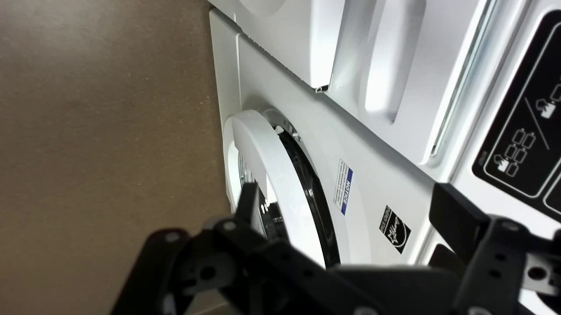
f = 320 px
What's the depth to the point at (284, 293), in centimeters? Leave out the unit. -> 8.2
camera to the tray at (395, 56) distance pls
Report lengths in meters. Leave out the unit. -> 0.257
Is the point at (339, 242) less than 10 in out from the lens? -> No.
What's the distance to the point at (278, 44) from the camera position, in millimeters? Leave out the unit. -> 394
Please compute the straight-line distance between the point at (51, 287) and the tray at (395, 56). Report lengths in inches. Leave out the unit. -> 57.4
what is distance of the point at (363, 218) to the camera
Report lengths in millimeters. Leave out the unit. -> 368
